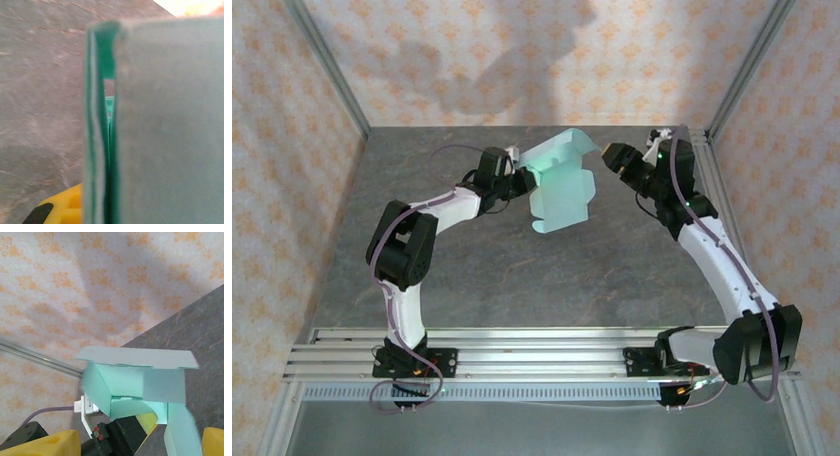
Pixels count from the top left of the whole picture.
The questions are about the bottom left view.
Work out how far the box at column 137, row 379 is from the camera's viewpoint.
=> 24.5 cm or so.
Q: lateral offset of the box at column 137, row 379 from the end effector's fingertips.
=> About 0.3 cm left.
